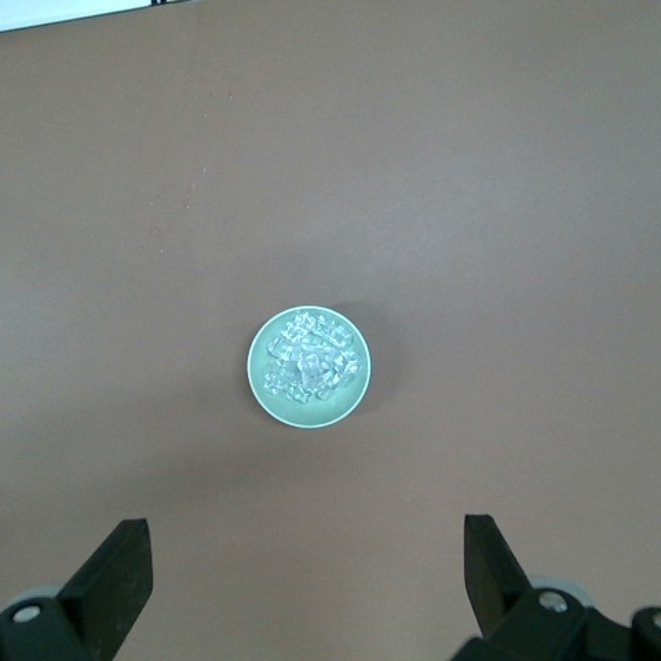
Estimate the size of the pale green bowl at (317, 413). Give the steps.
Real span ~ 13.5 cm
Opposite edges: (309, 306), (309, 427)
Span in the image = 427 - 306 = 121 px
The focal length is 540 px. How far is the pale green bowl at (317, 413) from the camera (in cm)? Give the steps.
Distance from the camera = focal length * real span / span in the image = 540 * 13.5 / 121 = 60.2 cm
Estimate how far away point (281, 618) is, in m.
0.650
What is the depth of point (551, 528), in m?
0.645
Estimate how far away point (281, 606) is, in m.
0.649
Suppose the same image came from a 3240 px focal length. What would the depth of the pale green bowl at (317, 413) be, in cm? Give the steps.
Distance from the camera = focal length * real span / span in the image = 3240 * 13.5 / 121 = 361.5 cm
